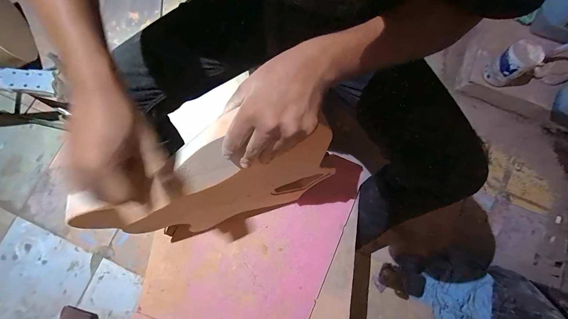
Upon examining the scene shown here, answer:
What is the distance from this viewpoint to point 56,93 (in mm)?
809

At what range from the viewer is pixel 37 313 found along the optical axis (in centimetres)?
88.3

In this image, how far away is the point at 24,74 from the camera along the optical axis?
0.774 metres

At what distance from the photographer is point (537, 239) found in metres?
0.920

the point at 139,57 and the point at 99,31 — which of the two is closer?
the point at 99,31

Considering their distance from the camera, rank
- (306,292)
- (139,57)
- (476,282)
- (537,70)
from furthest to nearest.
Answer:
(537,70) > (476,282) > (306,292) > (139,57)

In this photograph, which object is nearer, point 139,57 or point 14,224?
point 139,57

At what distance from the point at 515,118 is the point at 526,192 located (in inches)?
11.79

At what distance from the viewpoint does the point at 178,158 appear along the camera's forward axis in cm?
32.7

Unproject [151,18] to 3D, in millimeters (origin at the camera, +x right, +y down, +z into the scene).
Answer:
(-601, -643, 1124)

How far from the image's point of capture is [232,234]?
548 mm

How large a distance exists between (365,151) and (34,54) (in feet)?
4.812

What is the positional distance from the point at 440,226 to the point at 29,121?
1.737 meters

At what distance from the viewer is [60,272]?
91.2 cm

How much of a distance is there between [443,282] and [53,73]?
4.896 feet

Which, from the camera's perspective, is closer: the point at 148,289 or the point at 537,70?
the point at 148,289

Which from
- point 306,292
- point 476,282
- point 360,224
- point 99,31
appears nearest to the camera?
point 99,31

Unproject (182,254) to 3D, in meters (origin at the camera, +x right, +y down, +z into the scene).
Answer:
(-0.222, 0.209, 0.542)

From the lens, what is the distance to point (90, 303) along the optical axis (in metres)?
0.887

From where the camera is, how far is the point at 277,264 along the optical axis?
20.92 inches

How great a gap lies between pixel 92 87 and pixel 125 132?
5.5cm

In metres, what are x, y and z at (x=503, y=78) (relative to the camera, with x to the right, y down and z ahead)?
(0.784, -0.288, 0.881)

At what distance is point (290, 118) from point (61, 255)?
1152 mm
